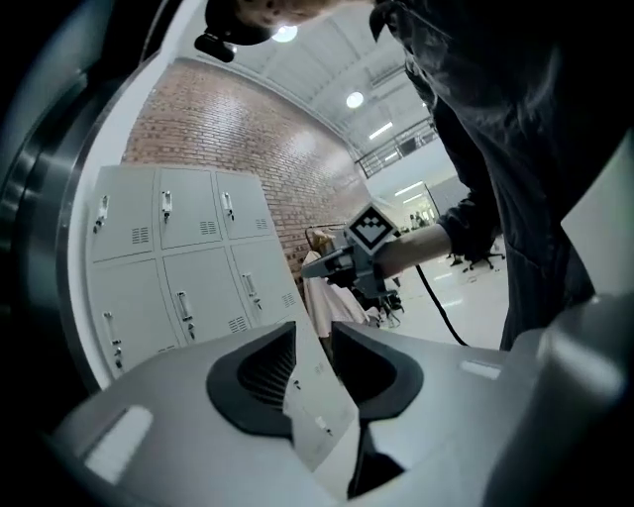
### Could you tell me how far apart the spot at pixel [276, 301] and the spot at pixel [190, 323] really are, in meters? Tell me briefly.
approx 0.40 m

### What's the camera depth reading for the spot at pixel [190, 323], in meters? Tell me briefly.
It's about 0.42 m away.

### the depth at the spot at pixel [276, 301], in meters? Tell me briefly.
It's about 0.73 m away.

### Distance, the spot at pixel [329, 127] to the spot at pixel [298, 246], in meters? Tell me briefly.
My estimate is 5.82 m.

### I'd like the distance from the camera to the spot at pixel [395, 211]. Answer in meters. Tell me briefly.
The spot at pixel [395, 211] sits about 4.93 m away.

